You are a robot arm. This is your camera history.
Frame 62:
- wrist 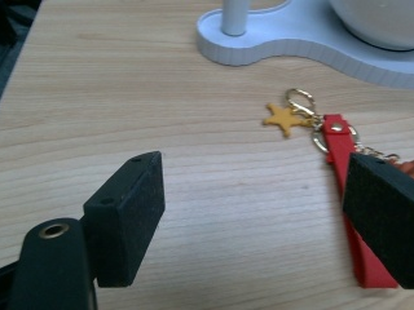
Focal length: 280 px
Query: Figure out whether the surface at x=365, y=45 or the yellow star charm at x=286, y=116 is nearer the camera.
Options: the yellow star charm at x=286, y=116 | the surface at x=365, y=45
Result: the yellow star charm at x=286, y=116
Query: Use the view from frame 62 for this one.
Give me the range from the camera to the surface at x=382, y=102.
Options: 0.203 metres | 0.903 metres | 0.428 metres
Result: 0.203 metres
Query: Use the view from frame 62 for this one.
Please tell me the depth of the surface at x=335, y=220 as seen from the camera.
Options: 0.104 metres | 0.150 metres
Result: 0.150 metres
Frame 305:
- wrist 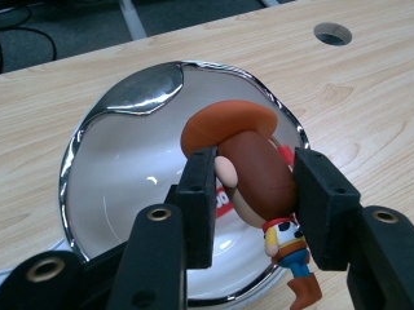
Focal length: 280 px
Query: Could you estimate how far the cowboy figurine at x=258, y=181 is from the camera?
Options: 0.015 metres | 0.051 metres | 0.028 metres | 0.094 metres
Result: 0.094 metres
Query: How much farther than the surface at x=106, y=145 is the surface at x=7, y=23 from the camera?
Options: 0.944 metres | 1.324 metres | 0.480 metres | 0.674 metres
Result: 1.324 metres
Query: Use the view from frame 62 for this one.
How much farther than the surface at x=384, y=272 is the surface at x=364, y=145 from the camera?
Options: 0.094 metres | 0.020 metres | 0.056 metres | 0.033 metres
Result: 0.056 metres
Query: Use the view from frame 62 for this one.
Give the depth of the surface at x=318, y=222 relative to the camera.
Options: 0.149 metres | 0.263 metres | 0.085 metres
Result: 0.149 metres
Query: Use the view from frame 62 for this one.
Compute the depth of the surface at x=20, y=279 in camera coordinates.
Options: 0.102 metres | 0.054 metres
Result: 0.054 metres
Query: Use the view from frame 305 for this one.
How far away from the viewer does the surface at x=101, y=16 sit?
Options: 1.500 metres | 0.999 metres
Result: 1.500 metres
